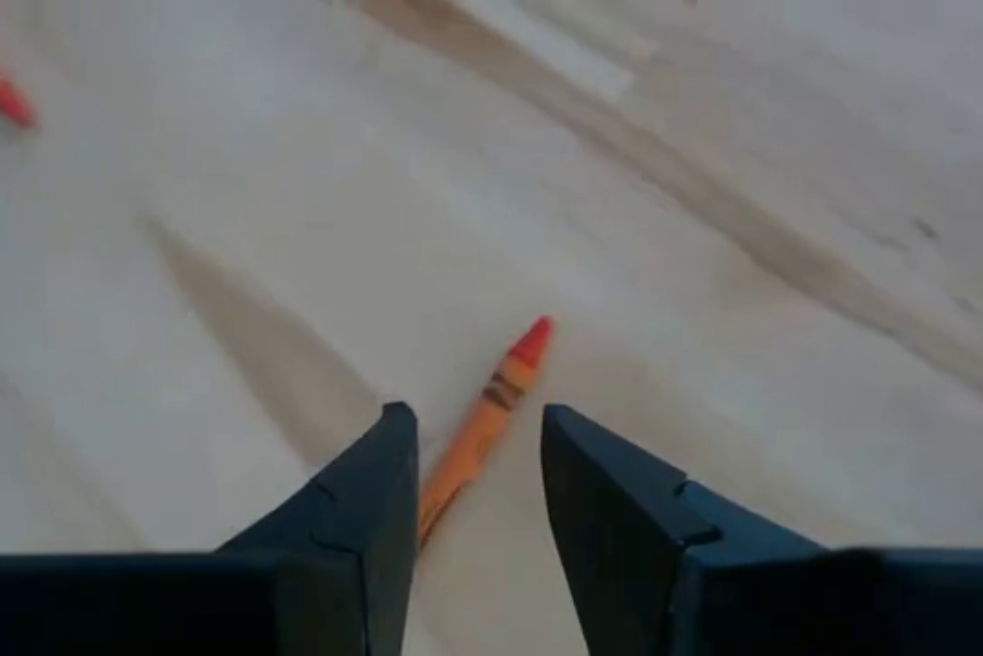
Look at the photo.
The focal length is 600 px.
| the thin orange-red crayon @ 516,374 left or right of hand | right |
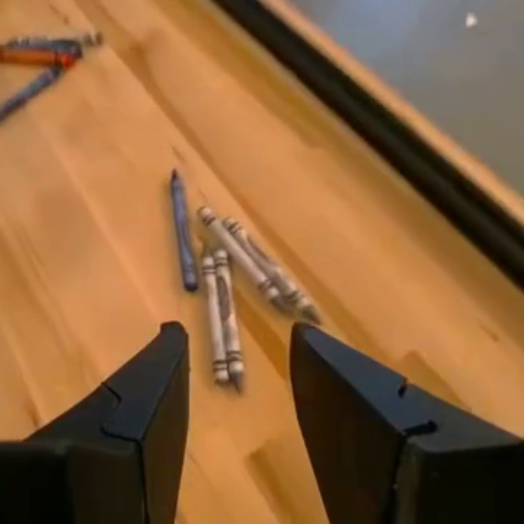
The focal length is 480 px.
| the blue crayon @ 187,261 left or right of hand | left |
